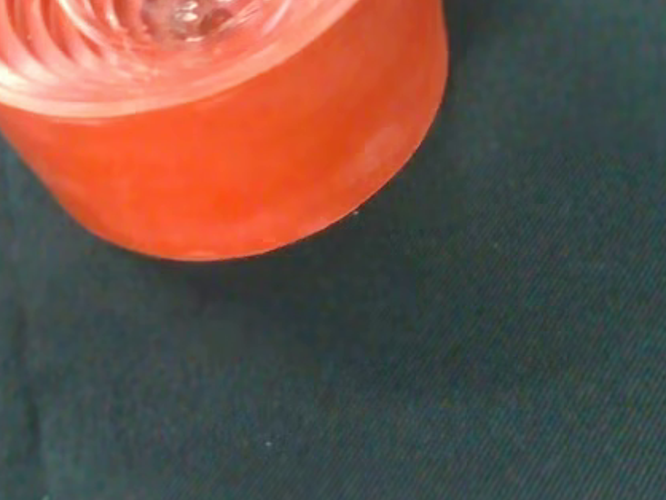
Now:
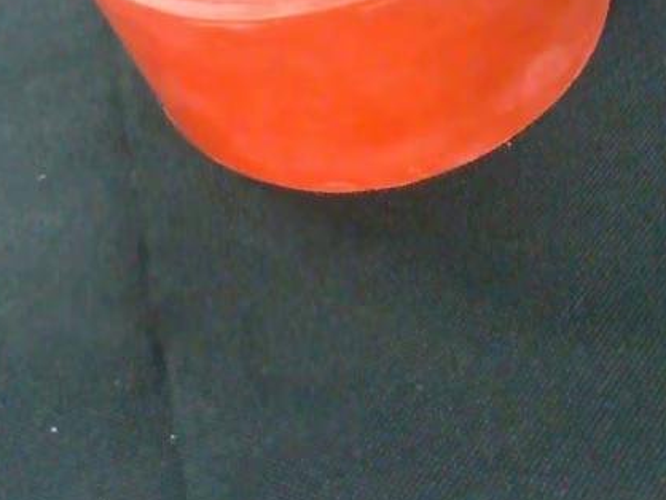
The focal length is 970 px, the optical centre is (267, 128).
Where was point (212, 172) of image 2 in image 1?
[89, 244]
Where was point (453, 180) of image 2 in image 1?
[305, 247]
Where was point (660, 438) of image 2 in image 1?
[474, 483]
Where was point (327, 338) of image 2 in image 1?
[189, 400]
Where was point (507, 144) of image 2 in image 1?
[354, 212]
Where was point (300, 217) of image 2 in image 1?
[168, 285]
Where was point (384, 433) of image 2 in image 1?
[236, 488]
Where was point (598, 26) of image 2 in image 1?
[434, 102]
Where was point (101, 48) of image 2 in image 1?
out of view
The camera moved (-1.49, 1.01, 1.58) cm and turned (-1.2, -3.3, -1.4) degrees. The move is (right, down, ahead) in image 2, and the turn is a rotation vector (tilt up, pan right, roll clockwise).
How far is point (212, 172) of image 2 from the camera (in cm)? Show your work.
In image 1: (89, 244)
Lens distortion: small
With the camera's turn undone = (89, 244) rotated by (1.2, 3.3, 1.4) degrees = (144, 219)
Parallax in x = 144 - 212 = -68 px
Pixels from centre = 144 - 267 = -123 px
Depth = (focal length * move right - pixels from centre * move ahead) / parallax = (970 * (-1.49) - (-123) * 1.58) / (-68) = (-1445.3 - (-194.34)) / (-68) = -1250.96 / (-68) = 18.4 cm
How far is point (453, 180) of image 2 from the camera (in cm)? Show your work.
In image 1: (305, 247)
Lens distortion: small
With the camera's turn undone = (305, 247) rotated by (1.2, 3.3, 1.4) degrees = (358, 228)
Parallax in x = 358 - 453 = -95 px
Pixels from centre = 358 - 267 = 91 px
Depth = (focal length * move right - pixels from centre * move ahead) / parallax = (970 * (-1.49) - 91 * 1.58) / (-95) = (-1445.3 - 143.78) / (-95) = -1589.08 / (-95) = 16.7 cm
